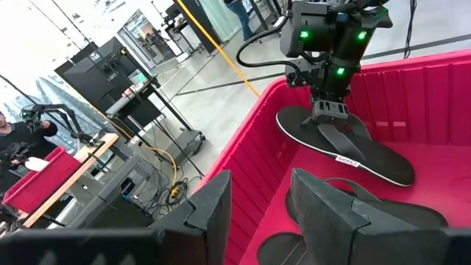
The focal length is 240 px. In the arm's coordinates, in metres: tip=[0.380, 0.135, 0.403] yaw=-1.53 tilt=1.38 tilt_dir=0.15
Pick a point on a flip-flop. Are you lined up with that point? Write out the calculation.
Flip-flop: at (346, 147)
Going straight down, the gripper lands: below the picture
Error right in the picture ≈ 0.070 m
Error up in the picture ≈ 0.237 m
Picture right, in the arm's axes = (cos(yaw), sin(yaw)) = (cos(-1.53), sin(-1.53)) = (0.041, -0.999)
Picture up, in the arm's axes = (-sin(yaw), cos(yaw)) = (0.999, 0.041)
Move = error right × picture right + error up × picture up = 0.070 × (0.041, -0.999) + 0.237 × (0.999, 0.041) = (0.240, -0.060) m
Target = tip + move = (0.380, 0.135) + (0.240, -0.060) = (0.620, 0.075) m
Distance to move = √(0.240² + (-0.060)²) = 0.247 m
Lined up (within 0.02 m)? 0.247 ≥ 0.02, so no
